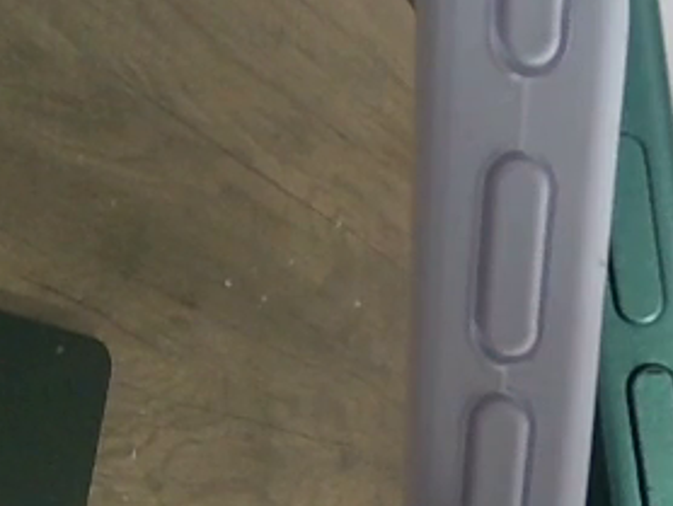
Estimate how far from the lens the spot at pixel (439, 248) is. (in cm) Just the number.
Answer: 5.6
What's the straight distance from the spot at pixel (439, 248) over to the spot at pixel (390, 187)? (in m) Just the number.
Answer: 0.573
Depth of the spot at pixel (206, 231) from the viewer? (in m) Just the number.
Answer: 0.444
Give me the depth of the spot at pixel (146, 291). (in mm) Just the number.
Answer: 405
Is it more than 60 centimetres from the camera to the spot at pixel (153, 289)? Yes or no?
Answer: no
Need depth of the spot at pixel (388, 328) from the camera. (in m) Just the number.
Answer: 0.627
